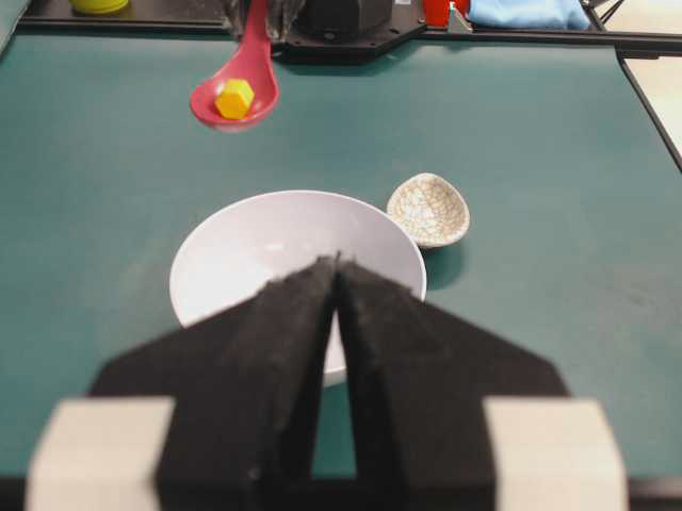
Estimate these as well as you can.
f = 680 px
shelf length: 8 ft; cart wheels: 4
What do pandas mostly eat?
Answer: Giant pandas mostly eat bamboo.
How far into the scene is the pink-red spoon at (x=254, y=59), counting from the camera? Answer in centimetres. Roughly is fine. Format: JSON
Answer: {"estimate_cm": 33}
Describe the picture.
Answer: A gripper's dark fingers reach over a green table with a large white bowl, a small crackle-patterned dish, and a red spoon carrying a yellow block.
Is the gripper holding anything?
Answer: No, nothing can be seen held between the gripper's fingers.
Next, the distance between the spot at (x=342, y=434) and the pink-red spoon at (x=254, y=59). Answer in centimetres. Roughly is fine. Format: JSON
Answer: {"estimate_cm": 23}
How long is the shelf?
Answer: The shelf is 8 ft long.
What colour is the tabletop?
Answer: The tabletop is dark green.
